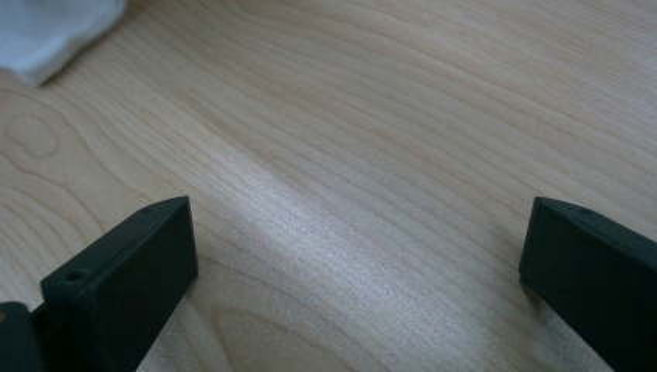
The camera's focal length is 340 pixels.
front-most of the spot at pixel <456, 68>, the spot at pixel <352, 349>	spot at pixel <352, 349>
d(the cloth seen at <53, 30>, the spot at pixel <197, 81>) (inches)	2.8
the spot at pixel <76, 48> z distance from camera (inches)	5.4
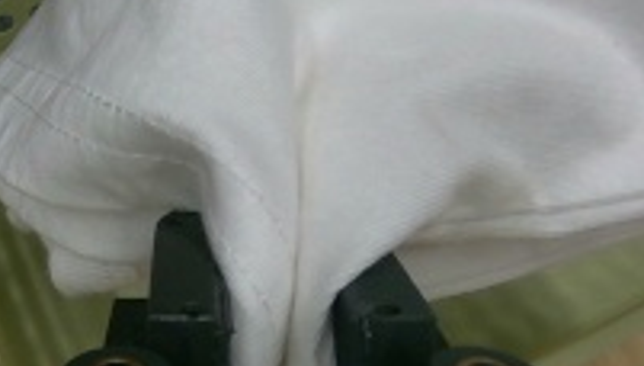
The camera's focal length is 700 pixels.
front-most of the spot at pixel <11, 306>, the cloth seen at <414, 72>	cloth seen at <414, 72>
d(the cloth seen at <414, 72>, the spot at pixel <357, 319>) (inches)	1.6
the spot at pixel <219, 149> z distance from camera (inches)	3.5
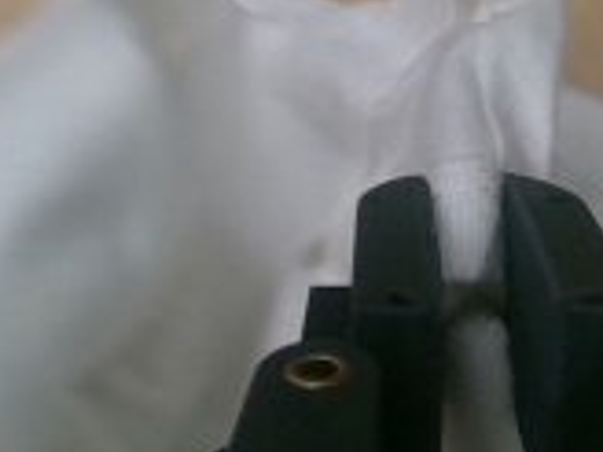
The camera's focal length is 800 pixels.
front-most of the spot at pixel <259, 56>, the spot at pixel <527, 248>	spot at pixel <527, 248>
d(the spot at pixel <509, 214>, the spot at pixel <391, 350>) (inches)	1.3
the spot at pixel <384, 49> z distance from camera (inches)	7.4
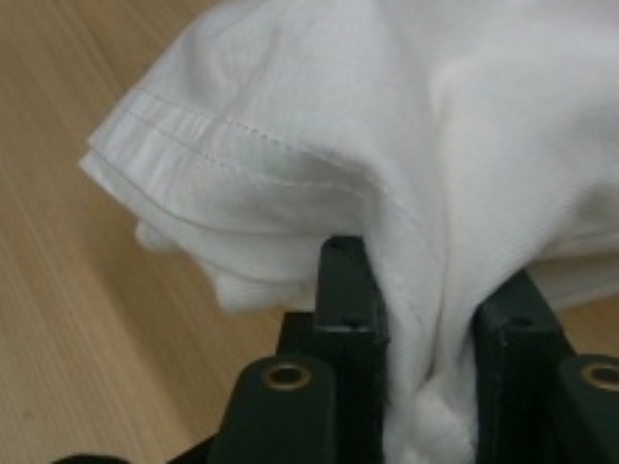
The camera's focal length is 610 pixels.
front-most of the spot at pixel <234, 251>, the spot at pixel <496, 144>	spot at pixel <496, 144>
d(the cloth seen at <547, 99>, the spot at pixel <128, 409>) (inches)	5.8
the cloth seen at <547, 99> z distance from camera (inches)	3.6
